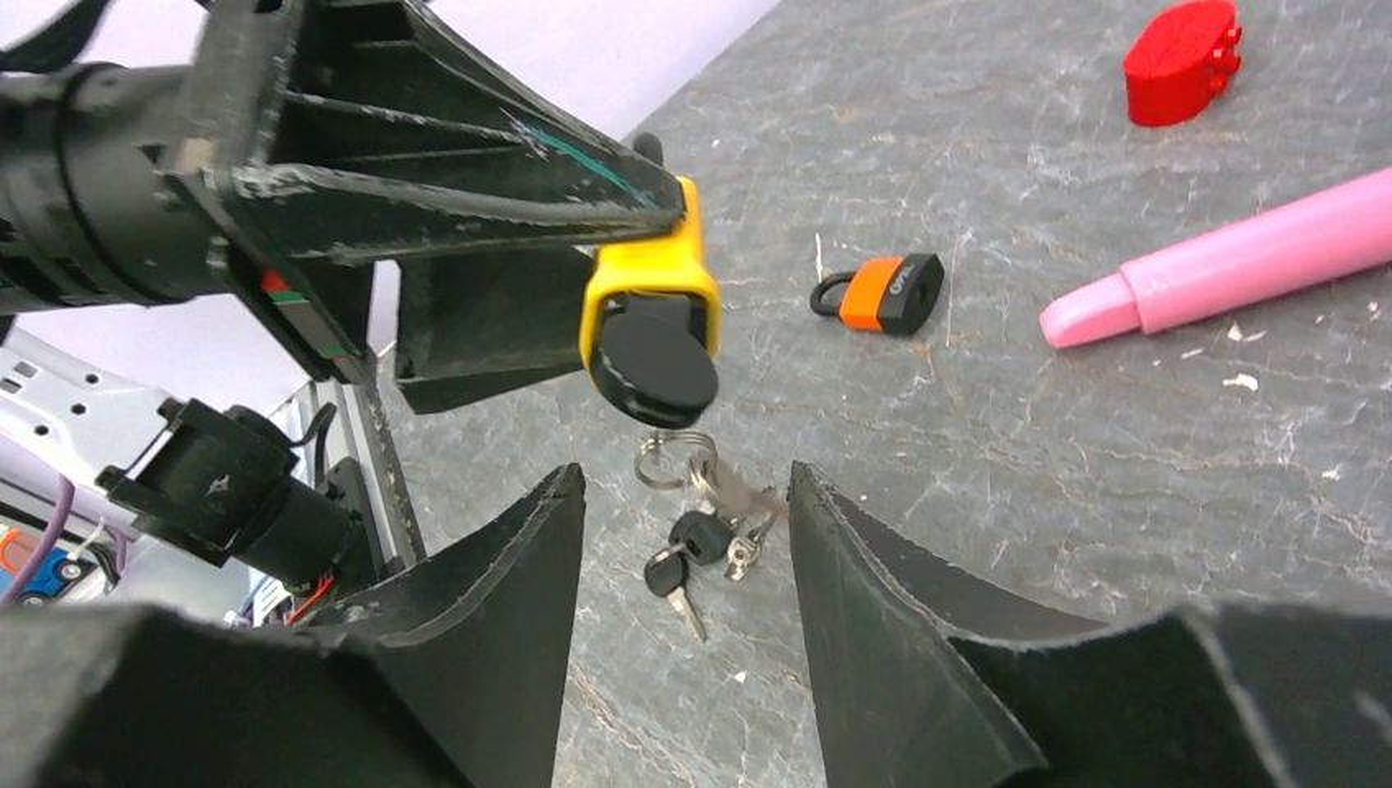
1. Between the red block seen at 1181,64 and the orange-and-black padlock, which has the larger pixel column number, counting from the image's left edge: the orange-and-black padlock or the red block seen at 1181,64?
Options: the red block | the orange-and-black padlock
the red block
2. For an arm entering from the left edge of the camera's view, which of the orange-and-black padlock or the red block seen at 1181,64 is first in line?
Options: the red block | the orange-and-black padlock
the orange-and-black padlock
3. After mirroring the image top-to-bottom, which would appear higher, the orange-and-black padlock or the key seen at 703,534?
Options: the orange-and-black padlock | the key
the key
